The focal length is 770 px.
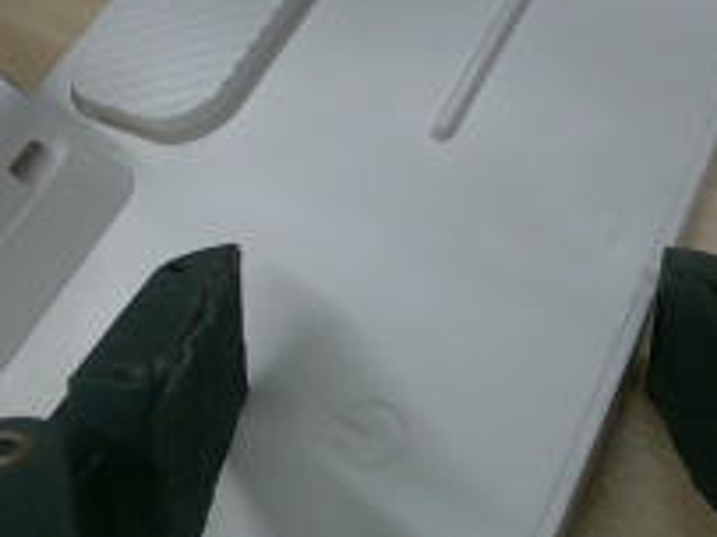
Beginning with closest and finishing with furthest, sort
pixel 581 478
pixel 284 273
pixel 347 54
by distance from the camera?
1. pixel 581 478
2. pixel 284 273
3. pixel 347 54

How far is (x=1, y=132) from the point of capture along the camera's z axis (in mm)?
127

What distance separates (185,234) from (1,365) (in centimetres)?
3.5

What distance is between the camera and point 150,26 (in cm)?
15.6

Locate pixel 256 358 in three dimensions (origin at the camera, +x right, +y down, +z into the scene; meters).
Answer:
(-0.014, 0.012, 0.106)

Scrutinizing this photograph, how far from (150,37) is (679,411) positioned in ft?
0.398

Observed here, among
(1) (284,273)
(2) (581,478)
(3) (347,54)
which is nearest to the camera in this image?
(2) (581,478)

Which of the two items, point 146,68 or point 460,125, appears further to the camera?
point 146,68

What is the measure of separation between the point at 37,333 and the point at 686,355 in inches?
3.83

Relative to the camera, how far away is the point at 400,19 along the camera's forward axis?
0.137 meters

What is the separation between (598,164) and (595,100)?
0.013m

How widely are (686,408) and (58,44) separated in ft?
0.546

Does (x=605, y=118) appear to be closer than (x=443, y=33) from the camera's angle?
Yes

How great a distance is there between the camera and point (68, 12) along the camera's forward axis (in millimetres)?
193

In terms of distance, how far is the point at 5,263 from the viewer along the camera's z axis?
121 mm

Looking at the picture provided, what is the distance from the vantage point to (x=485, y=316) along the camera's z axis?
0.100 m

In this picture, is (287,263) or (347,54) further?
(347,54)

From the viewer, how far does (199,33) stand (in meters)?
0.150

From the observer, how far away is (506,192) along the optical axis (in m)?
0.108

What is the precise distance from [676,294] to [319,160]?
61 mm

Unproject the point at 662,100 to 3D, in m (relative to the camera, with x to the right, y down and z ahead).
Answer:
(0.044, -0.024, 0.109)

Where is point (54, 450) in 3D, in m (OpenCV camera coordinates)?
(-0.025, 0.015, 0.065)

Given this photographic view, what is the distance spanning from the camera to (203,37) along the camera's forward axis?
5.86 inches
